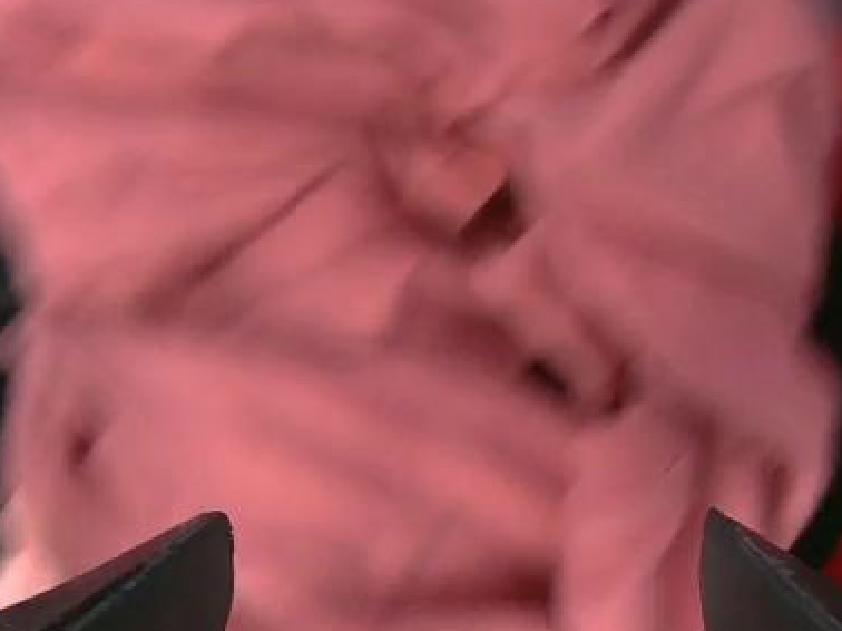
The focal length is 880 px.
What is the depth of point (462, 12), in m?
0.210
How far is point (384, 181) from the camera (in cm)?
25.7
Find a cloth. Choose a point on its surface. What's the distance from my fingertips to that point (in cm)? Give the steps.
Where the fingertips would meet: at (461, 537), depth: about 14.9 cm
Cloth: at (230, 125), depth: about 23.8 cm
Ahead = object depth - fingertip depth = 23.8 - 14.9 = 8.9 cm
Right of the fingertips: about -6.6 cm
Down from the fingertips: about -10.1 cm
Total distance = sqrt(ahead^2 + right^2 + down^2) = sqrt(8.9^2 + (-6.6)^2 + (-10.1)^2) = 15.0 cm
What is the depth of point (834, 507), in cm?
30.4
